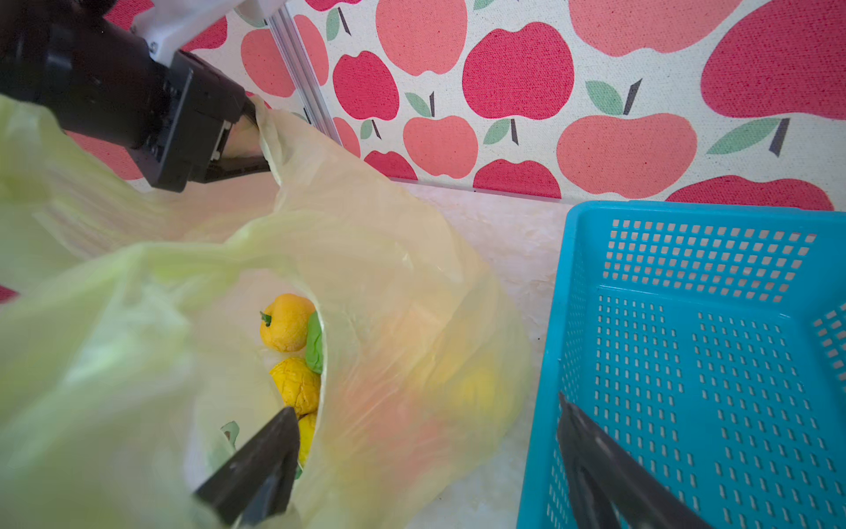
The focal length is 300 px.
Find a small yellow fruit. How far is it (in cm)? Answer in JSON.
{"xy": [286, 314], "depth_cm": 37.2}
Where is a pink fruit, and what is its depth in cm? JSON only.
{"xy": [624, 157], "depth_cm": 47.4}
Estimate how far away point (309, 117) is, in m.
0.76
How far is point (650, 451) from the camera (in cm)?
26.4
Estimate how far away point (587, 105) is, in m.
0.46
